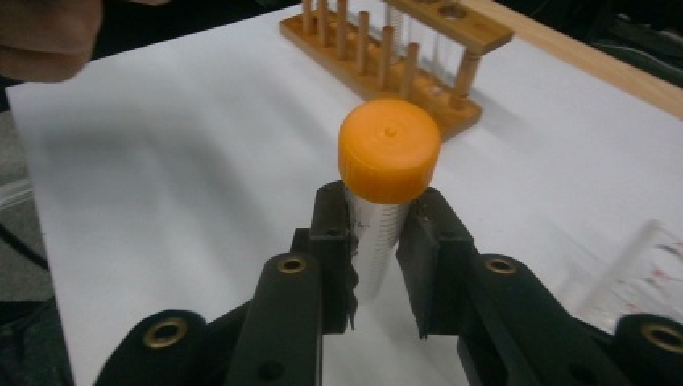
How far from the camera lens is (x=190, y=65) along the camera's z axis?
36.7 cm

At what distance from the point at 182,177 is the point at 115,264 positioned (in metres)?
0.078

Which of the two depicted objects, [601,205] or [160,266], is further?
[601,205]

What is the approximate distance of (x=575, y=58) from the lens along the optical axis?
42.6cm

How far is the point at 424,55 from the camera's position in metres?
0.385

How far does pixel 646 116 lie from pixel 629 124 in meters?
0.026

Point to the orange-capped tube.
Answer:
(379, 211)

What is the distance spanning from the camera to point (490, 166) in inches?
11.24

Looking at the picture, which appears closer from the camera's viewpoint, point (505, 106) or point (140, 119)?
point (140, 119)

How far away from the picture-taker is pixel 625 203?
0.264 meters

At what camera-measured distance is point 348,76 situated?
0.334 meters

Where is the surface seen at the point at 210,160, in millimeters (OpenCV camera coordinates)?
(-106, -26, 284)

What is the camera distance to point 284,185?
268 millimetres

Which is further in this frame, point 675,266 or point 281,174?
point 281,174

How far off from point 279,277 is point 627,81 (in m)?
0.495

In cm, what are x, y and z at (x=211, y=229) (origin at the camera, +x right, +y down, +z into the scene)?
(-9.0, 2.6, 24.3)

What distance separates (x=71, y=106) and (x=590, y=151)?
0.466 meters

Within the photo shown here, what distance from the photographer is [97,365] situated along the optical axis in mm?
188
